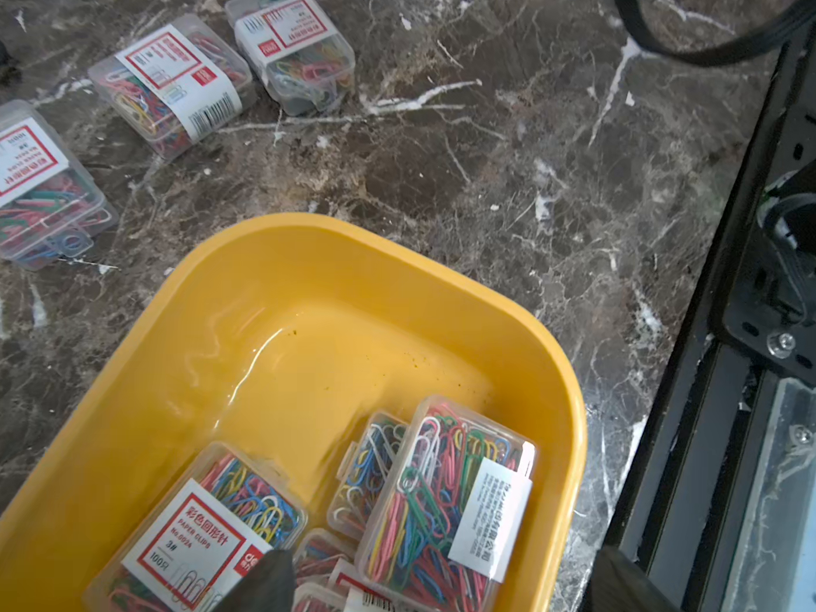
Query: The flat case at pixel (200, 533) - right of the hand or not?
Result: No.
Query: How far does the hand have to reach forward to get level with the flat case at pixel (200, 533)? Roughly is fine. Say it as you would aloud.
Result: Four centimetres.
Query: The leaning case at pixel (444, 509): how far in front of the fingers, along the direction the hand points? Roughly is fine. Say it as you would aloud.
Result: Four centimetres.
